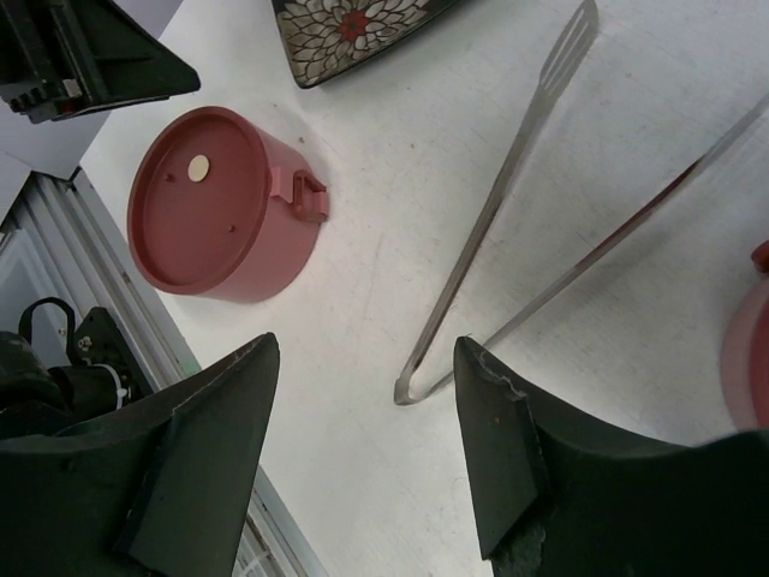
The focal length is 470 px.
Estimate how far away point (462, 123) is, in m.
0.336
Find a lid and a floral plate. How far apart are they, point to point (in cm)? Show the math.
Lid: at (201, 183), depth: about 36.1 cm
Floral plate: at (329, 35), depth: about 38.6 cm
Offset across the image: about 16.0 cm
Depth offset = 38.6 - 36.1 = 2.5 cm
Total distance = sqrt(offset across the image^2 + depth offset^2) = sqrt(16.0^2 + 2.5^2) = 16.2 cm
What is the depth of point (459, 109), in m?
0.338
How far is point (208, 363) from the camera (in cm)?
41.9
